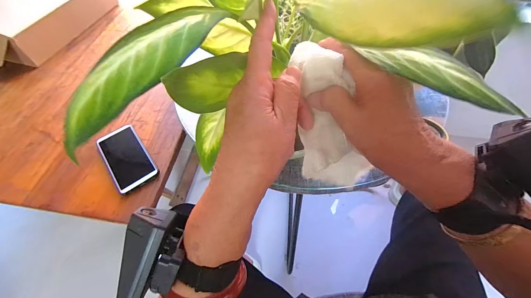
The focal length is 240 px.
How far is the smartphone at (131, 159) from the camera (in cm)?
48.9
